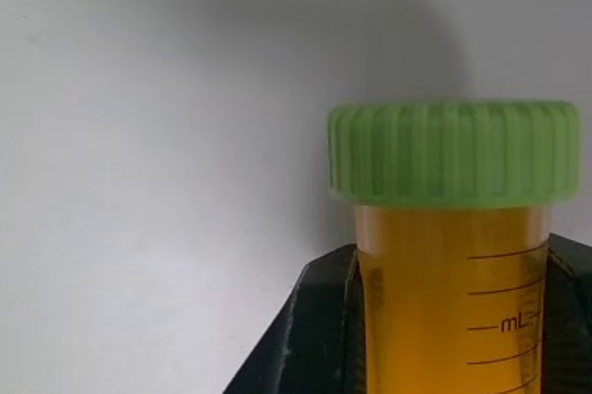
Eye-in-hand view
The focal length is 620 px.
<question>Dragging the green cap near column 446, row 153 to the left in the image: away from the centre or toward the centre?
1: away from the centre
2: toward the centre</question>
<answer>2</answer>
<question>For a loop over y counting up from 0 in top-left-origin pixel coordinates, which is reached first, the yellow tube near column 451, row 277 or the green cap near column 446, row 153?
1: the green cap
2: the yellow tube</question>
<answer>1</answer>
<question>Which way, left or right, should the robot turn its wrist to bring the yellow tube near column 451, row 277 to the middle of the picture?
1: right
2: left</question>
<answer>1</answer>
